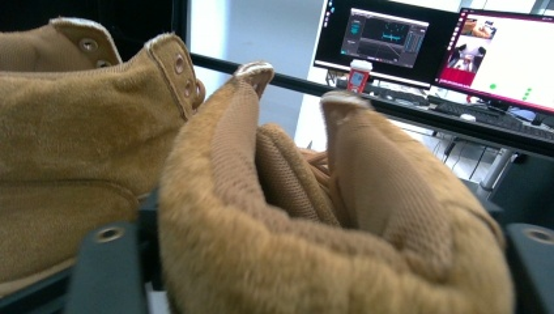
I want to know how far point (332, 25) is from the camera. (in cm) Answer in JSON.
Answer:
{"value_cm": 138.4}
In this picture, how far from the camera is the desk at (418, 118) in cm? Answer in JSON.
Answer:
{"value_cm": 86.3}
What's the camera depth reading for point (535, 41) in cm? Answer in JSON.
Answer:
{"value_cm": 115.1}
What's nearer the camera in this picture, point (217, 230) or point (18, 263)? Answer in JSON.
Answer:
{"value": "point (217, 230)"}
